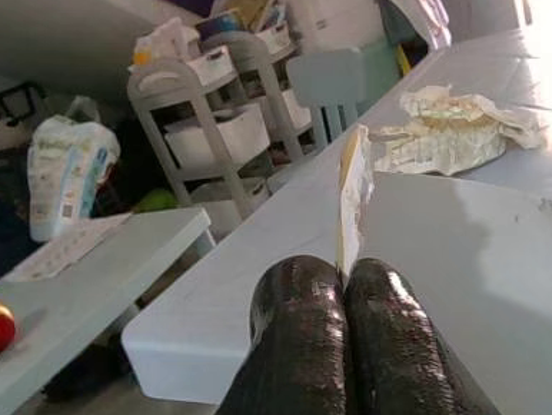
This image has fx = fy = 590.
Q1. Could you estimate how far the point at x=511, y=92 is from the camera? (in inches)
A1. ~22.2 inches.

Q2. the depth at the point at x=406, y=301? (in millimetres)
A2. ~78 millimetres.

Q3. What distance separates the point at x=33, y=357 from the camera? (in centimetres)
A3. ~101.3 centimetres.

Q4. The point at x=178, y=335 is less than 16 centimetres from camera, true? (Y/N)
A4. N.

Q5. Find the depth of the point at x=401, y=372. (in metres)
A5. ~0.063 metres.

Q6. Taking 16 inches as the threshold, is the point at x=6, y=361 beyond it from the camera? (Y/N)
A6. Y.

